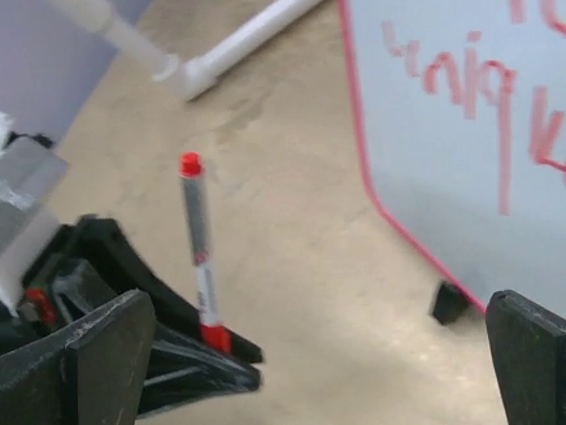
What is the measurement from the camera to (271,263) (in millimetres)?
467

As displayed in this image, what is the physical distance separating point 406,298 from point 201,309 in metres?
0.153

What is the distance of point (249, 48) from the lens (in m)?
0.585

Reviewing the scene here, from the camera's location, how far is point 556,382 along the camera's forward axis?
0.097m

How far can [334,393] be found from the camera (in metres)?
0.386

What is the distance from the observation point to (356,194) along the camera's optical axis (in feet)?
1.465

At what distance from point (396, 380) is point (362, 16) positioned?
22.6 centimetres

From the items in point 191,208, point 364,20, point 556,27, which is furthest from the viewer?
point 364,20

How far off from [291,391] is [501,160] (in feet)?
0.786

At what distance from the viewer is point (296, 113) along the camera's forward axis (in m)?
0.525

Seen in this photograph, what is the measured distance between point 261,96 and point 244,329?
0.234 meters

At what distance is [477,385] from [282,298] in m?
0.168

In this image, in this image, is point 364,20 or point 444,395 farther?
point 444,395

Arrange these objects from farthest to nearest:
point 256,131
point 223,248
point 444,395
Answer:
1. point 256,131
2. point 223,248
3. point 444,395

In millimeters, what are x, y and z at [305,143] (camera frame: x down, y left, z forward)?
(-60, -21, 502)

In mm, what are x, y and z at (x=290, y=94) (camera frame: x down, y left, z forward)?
(-111, -8, 542)

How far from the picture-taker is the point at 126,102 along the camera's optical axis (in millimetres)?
702

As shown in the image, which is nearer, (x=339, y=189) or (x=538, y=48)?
(x=538, y=48)

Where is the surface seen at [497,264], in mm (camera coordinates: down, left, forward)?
(27, -114, 289)

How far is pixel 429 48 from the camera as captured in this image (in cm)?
25.8

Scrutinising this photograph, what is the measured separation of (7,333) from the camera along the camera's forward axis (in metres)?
0.296

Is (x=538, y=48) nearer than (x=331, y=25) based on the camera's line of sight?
Yes

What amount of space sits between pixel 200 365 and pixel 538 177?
7.74 inches
